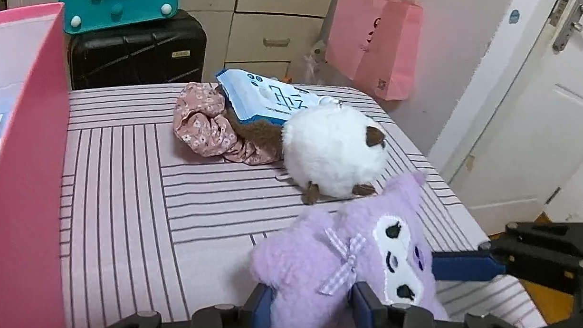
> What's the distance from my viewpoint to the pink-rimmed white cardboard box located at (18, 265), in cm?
10.7 centimeters
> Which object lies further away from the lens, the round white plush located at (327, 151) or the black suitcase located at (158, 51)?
the black suitcase
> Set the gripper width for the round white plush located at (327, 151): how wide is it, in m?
0.079 meters
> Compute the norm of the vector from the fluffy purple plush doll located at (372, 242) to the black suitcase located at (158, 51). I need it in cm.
80.2 centimeters
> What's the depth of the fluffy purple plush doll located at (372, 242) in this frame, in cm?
17.1 centimeters
